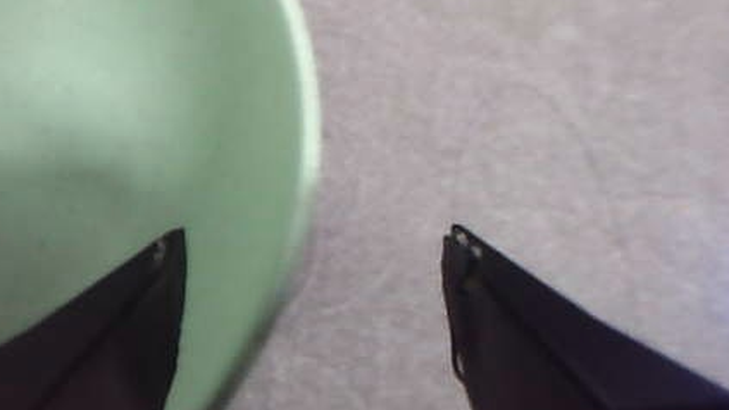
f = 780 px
Q1. Which side would I find the green bowl at x=33, y=50 on relative to my fingers, left or right?
A1. left

Q2. In gripper-forward terms, how far away is the green bowl at x=33, y=50 from the tips, in m?
A2. 0.089

Q3. How much higher or lower than the tool line is the green bowl at x=33, y=50, as seen by the wrist camera, in m?
A3. up by 0.008

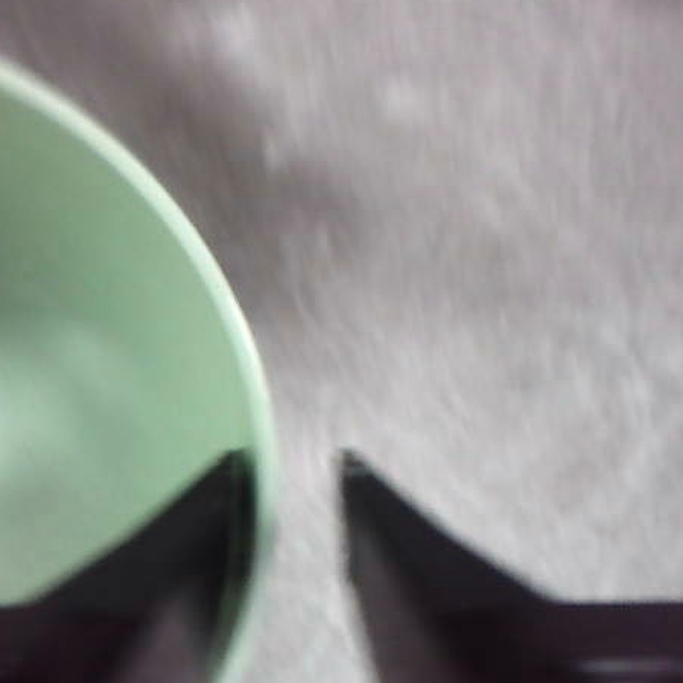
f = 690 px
Q4. Which side would I find the green bowl at x=26, y=361 on relative to my fingers, left or right?
A4. left

Q5. In gripper-forward terms, how far away is the green bowl at x=26, y=361 from the tips, in m?
A5. 0.052

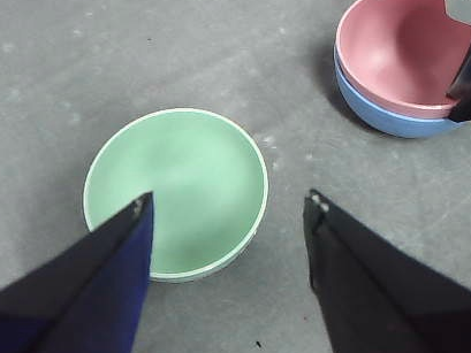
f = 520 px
Q6. Which side would I find the green bowl at x=187, y=154 on relative to my fingers, left or right?
A6. left

Q7. In gripper-forward terms, how far away is the blue bowl at x=394, y=124 from the tips, in m?
A7. 0.317

